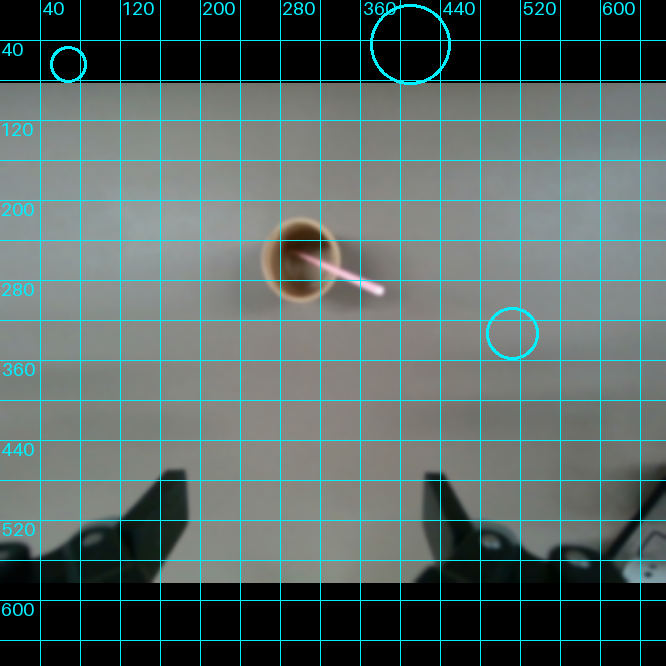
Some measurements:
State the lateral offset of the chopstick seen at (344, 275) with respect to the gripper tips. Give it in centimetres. 2.1 centimeters right
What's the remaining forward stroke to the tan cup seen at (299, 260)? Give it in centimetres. approximately 37.9 centimeters
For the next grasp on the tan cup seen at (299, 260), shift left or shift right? left
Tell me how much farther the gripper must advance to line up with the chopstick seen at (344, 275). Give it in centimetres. approximately 23.8 centimeters
